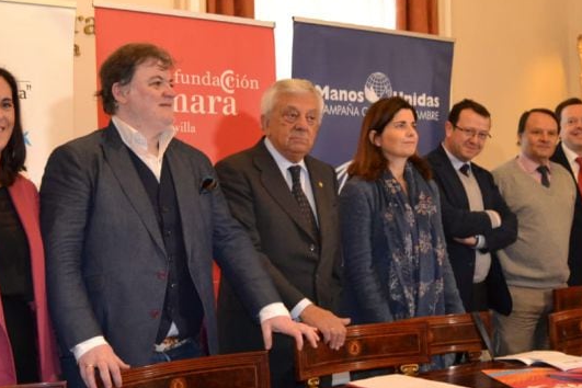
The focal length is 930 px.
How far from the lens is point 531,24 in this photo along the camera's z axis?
684 cm

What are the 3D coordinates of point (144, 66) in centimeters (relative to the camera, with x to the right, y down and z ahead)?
(-43, -37, 270)

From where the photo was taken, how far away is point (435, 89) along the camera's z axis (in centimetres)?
557

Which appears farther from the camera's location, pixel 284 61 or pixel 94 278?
pixel 284 61

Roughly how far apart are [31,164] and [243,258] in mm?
1536

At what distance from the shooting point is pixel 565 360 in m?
2.69

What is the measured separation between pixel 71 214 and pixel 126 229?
16 cm

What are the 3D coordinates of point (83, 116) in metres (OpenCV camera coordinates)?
(-1.03, -0.38, 4.54)

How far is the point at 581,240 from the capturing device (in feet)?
15.1

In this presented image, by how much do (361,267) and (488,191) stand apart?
1118mm

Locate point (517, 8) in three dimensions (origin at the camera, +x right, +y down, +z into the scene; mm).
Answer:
(1629, -1337, 6765)

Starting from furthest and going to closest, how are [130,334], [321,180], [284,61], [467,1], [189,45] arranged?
1. [467,1]
2. [284,61]
3. [189,45]
4. [321,180]
5. [130,334]

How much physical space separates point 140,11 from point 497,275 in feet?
6.75

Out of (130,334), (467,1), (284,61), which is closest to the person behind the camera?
(130,334)

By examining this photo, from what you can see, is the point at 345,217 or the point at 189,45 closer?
the point at 345,217

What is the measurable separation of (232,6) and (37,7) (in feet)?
4.70

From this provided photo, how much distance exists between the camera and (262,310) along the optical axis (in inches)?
105

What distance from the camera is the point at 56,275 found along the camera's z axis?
8.03 ft

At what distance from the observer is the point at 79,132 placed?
4495 millimetres

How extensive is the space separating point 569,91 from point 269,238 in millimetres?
4517

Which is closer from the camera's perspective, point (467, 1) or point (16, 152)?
point (16, 152)

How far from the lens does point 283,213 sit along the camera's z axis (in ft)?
10.8

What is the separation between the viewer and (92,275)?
2587 millimetres
